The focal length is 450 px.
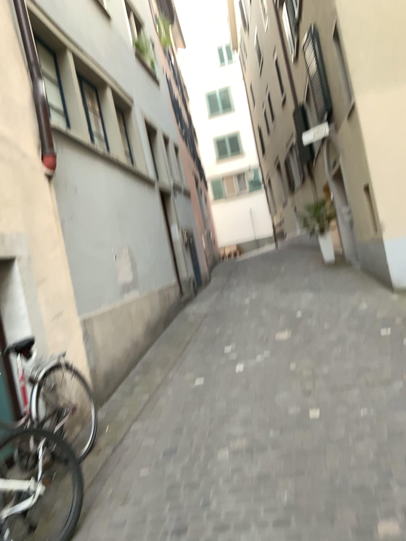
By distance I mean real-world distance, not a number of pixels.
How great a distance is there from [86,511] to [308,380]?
2046 mm

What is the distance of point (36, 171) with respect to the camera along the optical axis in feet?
11.9

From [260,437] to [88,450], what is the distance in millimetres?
1207

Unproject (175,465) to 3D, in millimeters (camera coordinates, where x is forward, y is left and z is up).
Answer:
(2869, 178, -1237)

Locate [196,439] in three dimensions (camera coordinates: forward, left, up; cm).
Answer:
(316, 5, -119)

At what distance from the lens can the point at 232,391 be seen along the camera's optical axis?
3951 millimetres

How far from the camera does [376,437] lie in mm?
2738

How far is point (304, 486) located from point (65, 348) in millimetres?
2120

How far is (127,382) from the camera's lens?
4.72 meters

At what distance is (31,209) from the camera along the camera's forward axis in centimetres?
354

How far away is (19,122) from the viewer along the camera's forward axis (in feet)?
11.4

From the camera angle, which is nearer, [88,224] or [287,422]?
[287,422]

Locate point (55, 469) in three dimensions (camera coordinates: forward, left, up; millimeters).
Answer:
(2922, 956, -1287)

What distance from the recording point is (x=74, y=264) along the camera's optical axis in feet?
13.8

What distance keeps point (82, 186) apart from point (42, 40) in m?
1.42

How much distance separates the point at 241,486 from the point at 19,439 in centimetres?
120

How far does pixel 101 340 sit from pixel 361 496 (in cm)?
293

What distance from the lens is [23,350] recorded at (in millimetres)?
3004

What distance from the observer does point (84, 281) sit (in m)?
4.36
